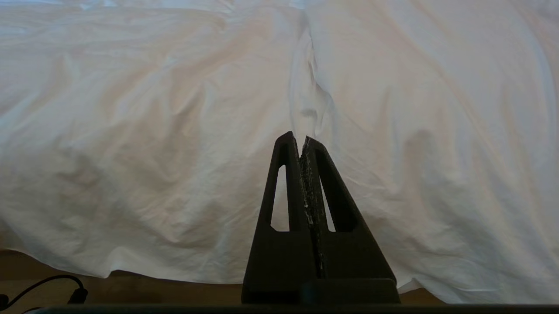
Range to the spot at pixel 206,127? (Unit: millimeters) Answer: 363 mm
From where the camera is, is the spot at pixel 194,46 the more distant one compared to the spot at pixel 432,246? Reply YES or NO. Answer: YES
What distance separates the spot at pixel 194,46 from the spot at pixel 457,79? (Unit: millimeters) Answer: 377 mm
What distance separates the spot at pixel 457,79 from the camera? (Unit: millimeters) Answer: 345 mm
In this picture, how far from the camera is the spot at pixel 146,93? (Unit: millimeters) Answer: 368 mm
